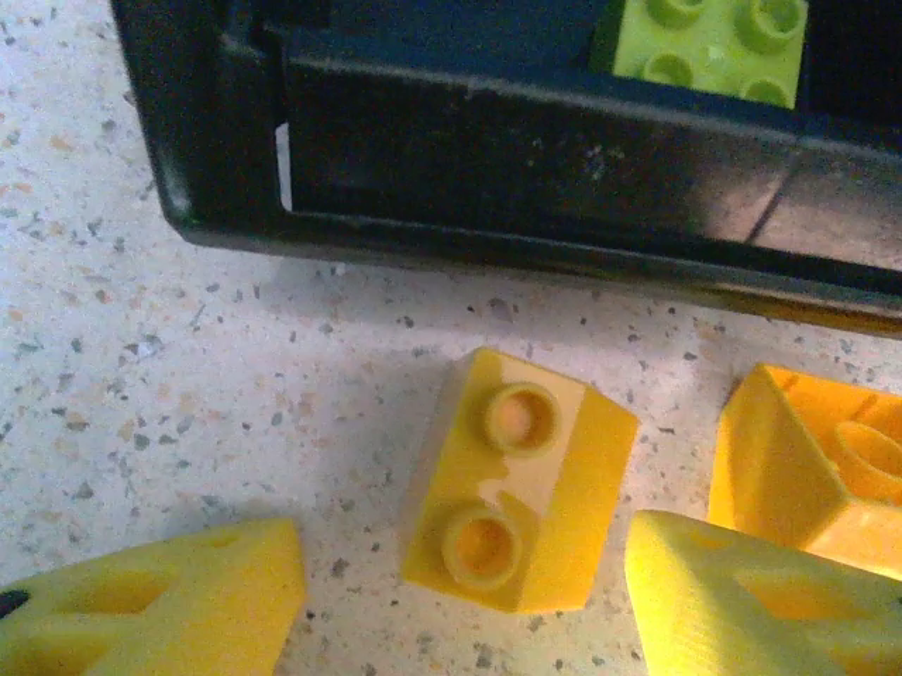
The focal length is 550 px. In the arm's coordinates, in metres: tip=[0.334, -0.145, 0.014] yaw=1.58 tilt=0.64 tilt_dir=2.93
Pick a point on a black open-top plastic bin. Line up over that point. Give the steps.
Black open-top plastic bin: pixel (536, 169)
Where the gripper would land: (458, 538)
Gap right in the picture: about 0.003 m
Gap up in the picture: about 0.050 m
Picture right, in the arm's axes = (cos(yaw), sin(yaw)) = (cos(1.58), sin(1.58)) = (-0.009, 1.000)
Picture up, in the arm's axes = (-sin(yaw), cos(yaw)) = (-1.000, -0.009)
Move = gap right * picture right + gap up * picture up = 0.003 * (-0.009, 1.000) + 0.050 * (-1.000, -0.009) = (-0.050, 0.003) m
New position = tip + move = (0.334, -0.145) + (-0.050, 0.003) = (0.284, -0.142) m
Distance to move = sqrt((-0.050)^2 + 0.003^2) = 0.050 m
Lined up before the move (within 0.02 m)? 0.050 >= 0.02, so no
